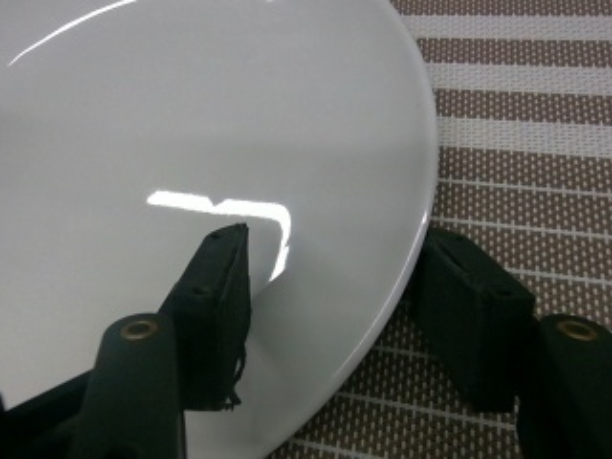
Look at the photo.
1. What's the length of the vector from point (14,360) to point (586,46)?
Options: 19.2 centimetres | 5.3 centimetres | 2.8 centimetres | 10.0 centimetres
19.2 centimetres
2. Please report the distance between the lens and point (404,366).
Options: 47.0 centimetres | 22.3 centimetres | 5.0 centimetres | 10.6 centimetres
10.6 centimetres
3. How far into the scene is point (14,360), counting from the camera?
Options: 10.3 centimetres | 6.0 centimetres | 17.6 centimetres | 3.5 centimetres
10.3 centimetres
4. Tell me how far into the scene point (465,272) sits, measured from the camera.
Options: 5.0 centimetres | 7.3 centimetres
7.3 centimetres
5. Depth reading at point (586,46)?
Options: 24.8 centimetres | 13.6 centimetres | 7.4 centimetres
13.6 centimetres
